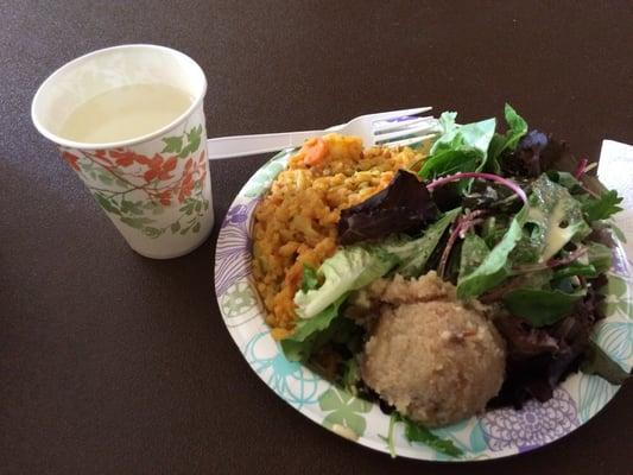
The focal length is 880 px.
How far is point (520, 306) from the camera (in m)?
0.375
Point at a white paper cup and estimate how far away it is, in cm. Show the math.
Location: (145, 163)
Edge pixels: (90, 54), (188, 251)
Apparent span = √((188 − 90)² + (251 − 54)²) = 220 px
True span ≈ 10.2 cm
Depth = focal length × true span ÷ apparent span = 880 × 10.2 ÷ 220 = 40.8 cm
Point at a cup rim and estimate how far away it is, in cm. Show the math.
Location: (120, 141)
Edge pixels: (31, 119), (206, 81)
Apparent span = √((206 − 31)² + (119 − 81)²) = 179 px
True span ≈ 7.7 cm
Depth = focal length × true span ÷ apparent span = 880 × 7.7 ÷ 179 = 37.9 cm
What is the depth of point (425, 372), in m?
0.356
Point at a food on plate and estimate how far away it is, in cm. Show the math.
Location: (438, 268)
Edge pixels: (253, 261), (606, 272)
Apparent span = √((606 − 253)² + (272 − 261)²) = 353 px
True span ≈ 15.6 cm
Depth = focal length × true span ÷ apparent span = 880 × 15.6 ÷ 353 = 38.9 cm
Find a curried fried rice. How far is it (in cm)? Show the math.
Location: (312, 213)
Edge pixels: (260, 293), (360, 141)
Apparent span = √((360 − 260)² + (293 − 141)²) = 182 px
True span ≈ 8.6 cm
Depth = focal length × true span ÷ apparent span = 880 × 8.6 ÷ 182 = 41.6 cm
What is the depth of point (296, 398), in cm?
36.6
